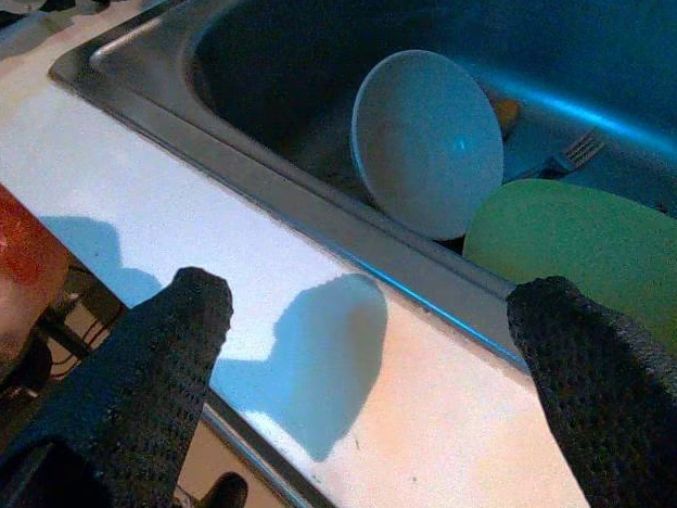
### Range to the surface at x=280, y=414?
I'd say 13.5 centimetres.

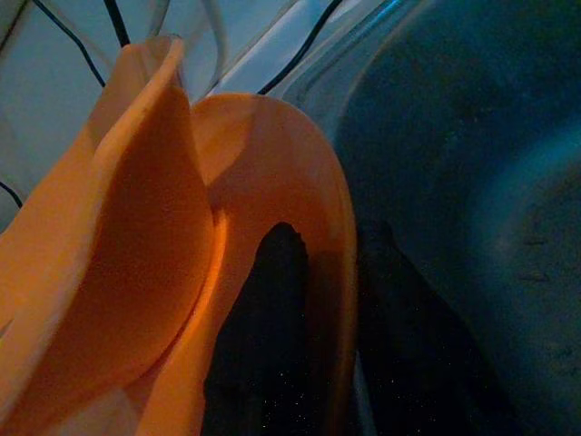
### Range to the surface at x=22, y=267?
I'd say 17.3 centimetres.

